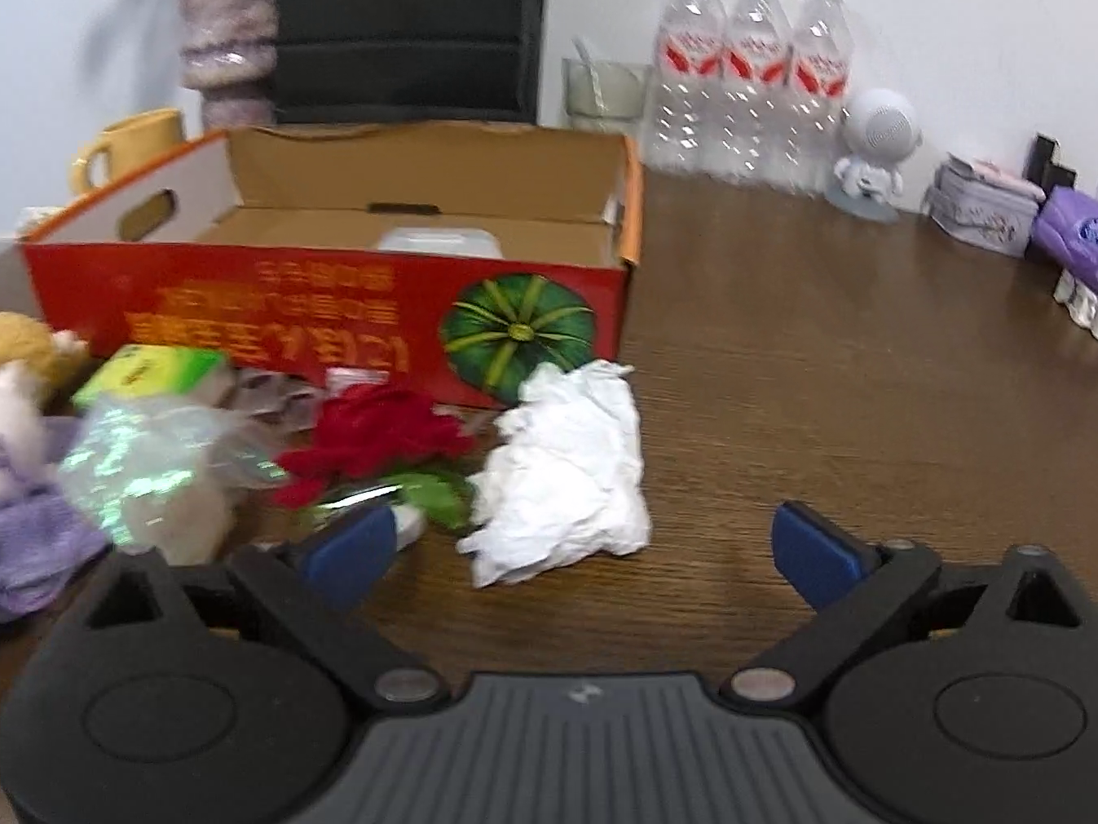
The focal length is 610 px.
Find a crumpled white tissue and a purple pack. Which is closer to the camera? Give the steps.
Crumpled white tissue: at (562, 476), depth: about 18.5 cm
Purple pack: at (1091, 244), depth: about 38.6 cm
Compare the depths: 18.5 < 38.6
Answer: crumpled white tissue
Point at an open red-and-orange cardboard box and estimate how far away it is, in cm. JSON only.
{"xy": [325, 306], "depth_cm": 22.6}
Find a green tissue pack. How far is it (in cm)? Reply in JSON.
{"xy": [151, 374], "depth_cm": 21.7}
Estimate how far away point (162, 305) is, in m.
0.230
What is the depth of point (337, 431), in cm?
17.0
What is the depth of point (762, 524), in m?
0.212
